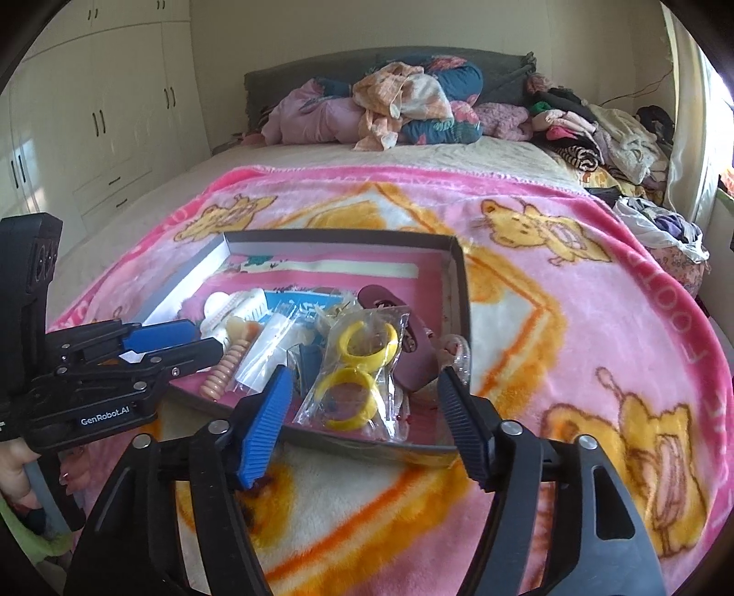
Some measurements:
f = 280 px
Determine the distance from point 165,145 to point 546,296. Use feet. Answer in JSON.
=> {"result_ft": 9.4}
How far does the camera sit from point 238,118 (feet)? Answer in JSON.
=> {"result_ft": 6.7}
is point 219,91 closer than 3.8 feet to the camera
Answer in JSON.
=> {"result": false}
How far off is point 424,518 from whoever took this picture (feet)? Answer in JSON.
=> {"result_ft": 0.4}
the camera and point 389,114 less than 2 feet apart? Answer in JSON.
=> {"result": false}
